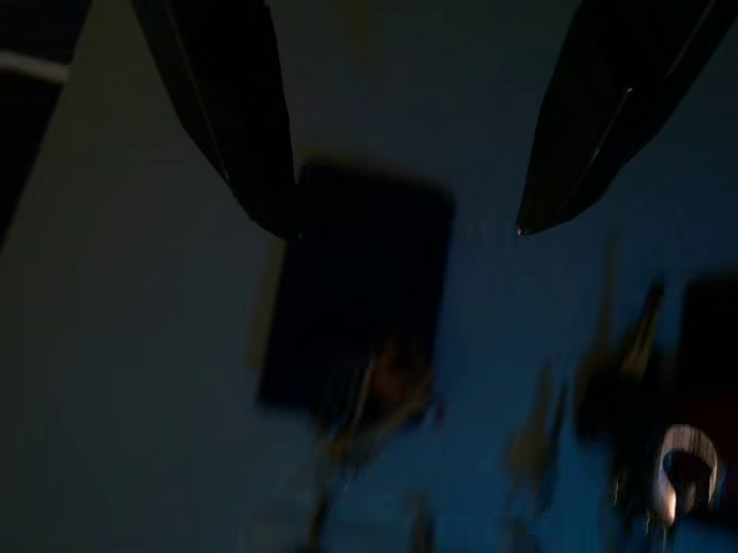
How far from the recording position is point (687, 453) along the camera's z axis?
0.169 meters

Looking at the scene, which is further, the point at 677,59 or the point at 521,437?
the point at 521,437

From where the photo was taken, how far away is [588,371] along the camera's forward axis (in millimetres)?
194

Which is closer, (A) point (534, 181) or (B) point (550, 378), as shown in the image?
(A) point (534, 181)

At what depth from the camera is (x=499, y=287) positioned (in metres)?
0.198

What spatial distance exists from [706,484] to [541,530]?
0.207 feet

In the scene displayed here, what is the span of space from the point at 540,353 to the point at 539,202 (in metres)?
0.115

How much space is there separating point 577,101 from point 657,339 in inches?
6.02

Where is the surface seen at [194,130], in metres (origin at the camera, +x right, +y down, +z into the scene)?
(-0.029, -0.025, 0.074)

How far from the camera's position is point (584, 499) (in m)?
0.186

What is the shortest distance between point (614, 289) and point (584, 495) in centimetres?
8.8

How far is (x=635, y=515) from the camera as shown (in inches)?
7.03

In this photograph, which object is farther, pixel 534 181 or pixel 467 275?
pixel 467 275

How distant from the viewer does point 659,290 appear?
0.198 m

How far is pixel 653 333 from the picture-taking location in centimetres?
19.0

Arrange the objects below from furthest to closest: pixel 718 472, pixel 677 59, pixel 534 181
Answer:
pixel 718 472 → pixel 534 181 → pixel 677 59

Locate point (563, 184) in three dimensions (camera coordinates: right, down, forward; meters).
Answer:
(0.037, -0.019, 0.088)

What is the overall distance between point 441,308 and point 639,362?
83 millimetres

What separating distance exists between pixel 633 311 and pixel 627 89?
0.505 feet

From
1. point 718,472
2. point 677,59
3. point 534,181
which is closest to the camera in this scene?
point 677,59

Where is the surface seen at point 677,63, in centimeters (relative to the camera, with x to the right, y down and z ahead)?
(4.4, -3.2, 6.5)

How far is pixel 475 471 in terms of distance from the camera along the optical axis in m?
0.187

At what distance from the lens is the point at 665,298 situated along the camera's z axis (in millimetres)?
197
